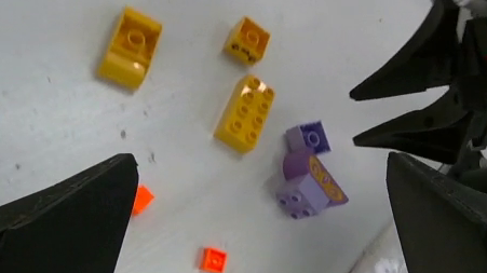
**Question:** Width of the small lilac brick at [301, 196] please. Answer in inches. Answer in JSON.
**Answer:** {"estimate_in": 1.5}

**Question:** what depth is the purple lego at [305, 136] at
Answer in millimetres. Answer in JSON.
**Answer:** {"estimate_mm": 394}

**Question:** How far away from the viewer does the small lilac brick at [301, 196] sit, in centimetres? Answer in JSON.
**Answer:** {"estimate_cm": 35.6}

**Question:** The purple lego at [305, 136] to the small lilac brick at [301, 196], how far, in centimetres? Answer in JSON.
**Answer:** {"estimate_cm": 6.2}

